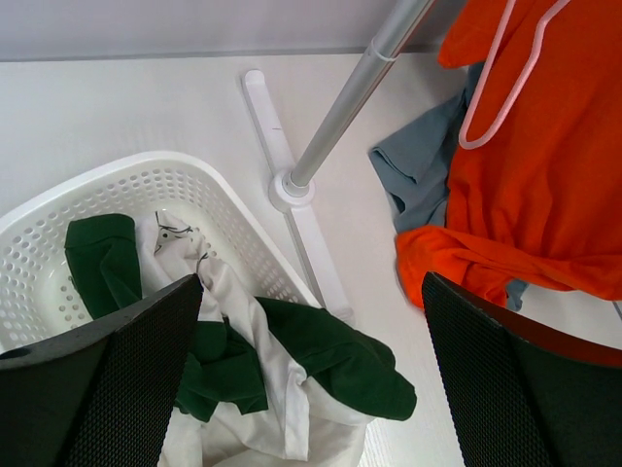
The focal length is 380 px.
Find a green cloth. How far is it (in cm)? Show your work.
Position in the image: (353, 365)
Opposite edges: (267, 317), (415, 404)
Size in the image = √((415 - 267)² + (404 - 317)²) = 172 px
Real size ≈ 16.7 cm
Distance from the camera = focal length · real size / size in the image = 380 · 16.7 / 172 = 36.9 cm
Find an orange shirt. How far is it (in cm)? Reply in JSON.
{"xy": [535, 206], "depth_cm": 47.1}
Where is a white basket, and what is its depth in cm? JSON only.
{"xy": [42, 306], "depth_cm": 37.6}
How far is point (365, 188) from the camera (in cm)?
53.8
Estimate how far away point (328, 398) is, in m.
0.351
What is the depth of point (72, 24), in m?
0.461
